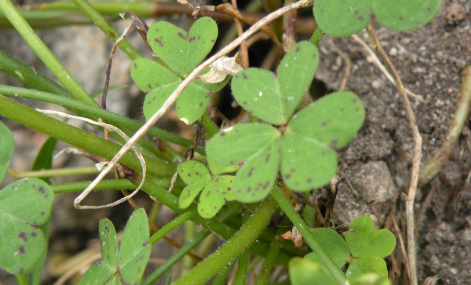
| dist the dry brown twig at (383, 68) to the green stem at (57, 172) (centimetres) | 8 |
| sensor-to-green stem at (57, 172) distance (centimetres) | 16 |
| farther of the point at (342, 1) and the dry brown twig at (383, 68) | dry brown twig at (383, 68) |
| distance camera to the point at (41, 122) (centimetres) | 13 |
